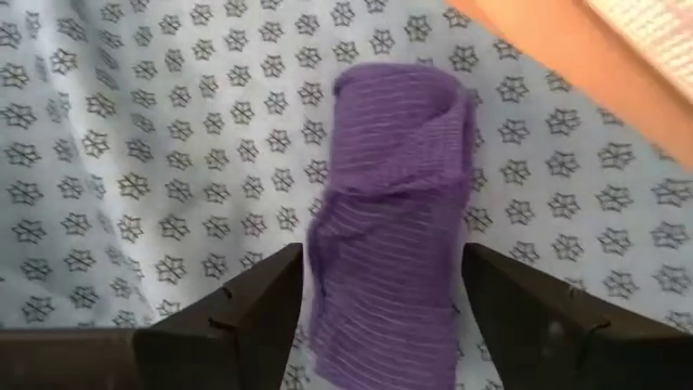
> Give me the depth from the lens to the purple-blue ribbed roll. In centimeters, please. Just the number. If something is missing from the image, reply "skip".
10.8
